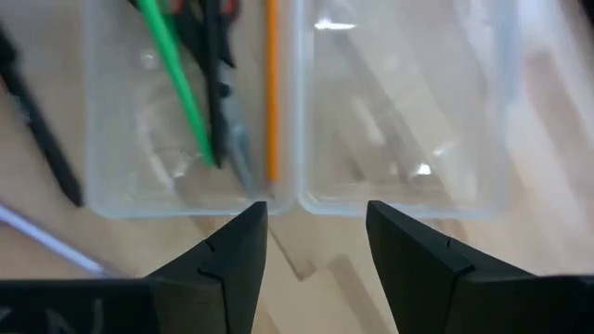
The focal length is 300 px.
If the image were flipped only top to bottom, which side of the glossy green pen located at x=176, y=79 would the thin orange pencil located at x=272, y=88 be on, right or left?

right

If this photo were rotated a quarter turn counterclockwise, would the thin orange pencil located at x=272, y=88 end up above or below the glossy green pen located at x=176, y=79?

above

